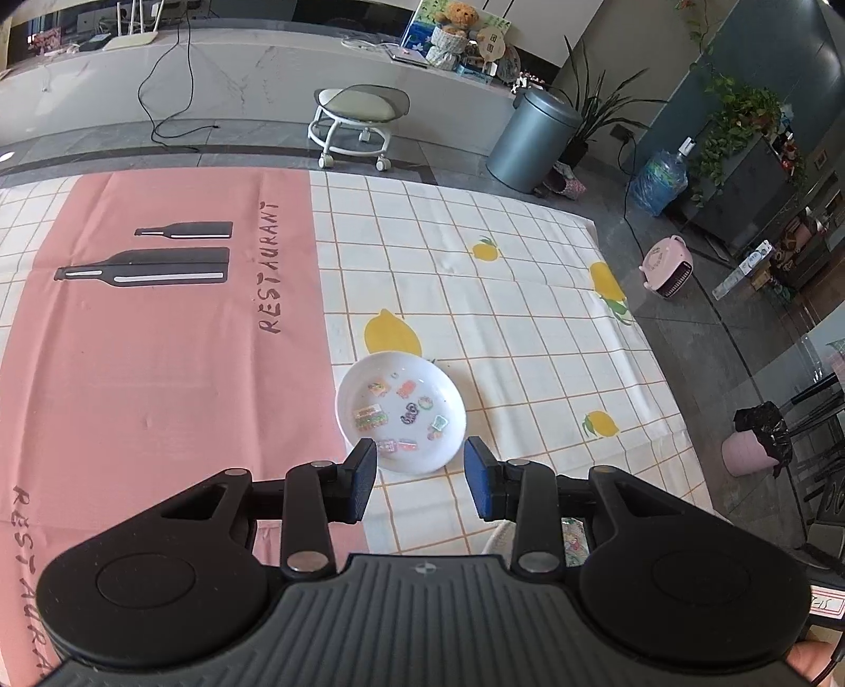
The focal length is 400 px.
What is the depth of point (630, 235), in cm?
162.6
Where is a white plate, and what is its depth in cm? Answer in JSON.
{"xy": [406, 373], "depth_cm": 29.7}
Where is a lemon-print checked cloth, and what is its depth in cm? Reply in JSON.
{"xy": [506, 291], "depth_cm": 40.1}
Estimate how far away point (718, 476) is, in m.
0.979
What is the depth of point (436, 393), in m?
0.298
